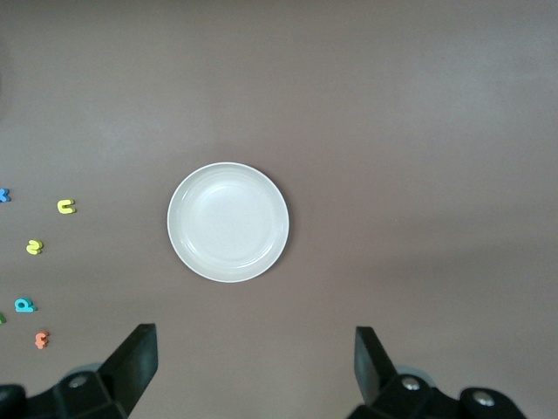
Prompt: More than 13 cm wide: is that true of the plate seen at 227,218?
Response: Yes

